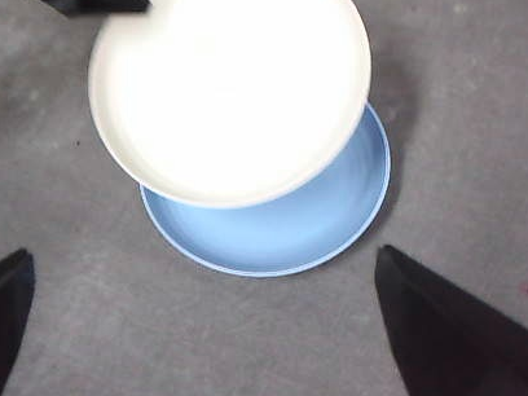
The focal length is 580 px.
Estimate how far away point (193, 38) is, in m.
0.424
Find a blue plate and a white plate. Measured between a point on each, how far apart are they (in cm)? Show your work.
Blue plate: at (298, 219), depth ≈ 45.2 cm
White plate: at (231, 71), depth ≈ 41.6 cm
Gap across the image ≈ 12.3 cm
Depth gap = 45.2 - 41.6 = 3.6 cm
Straight-line distance = sqrt(gap across the image^2 + depth gap^2) = sqrt(12.3^2 + 3.6^2) = 12.8 cm
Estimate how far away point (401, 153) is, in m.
0.475
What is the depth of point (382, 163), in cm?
44.9
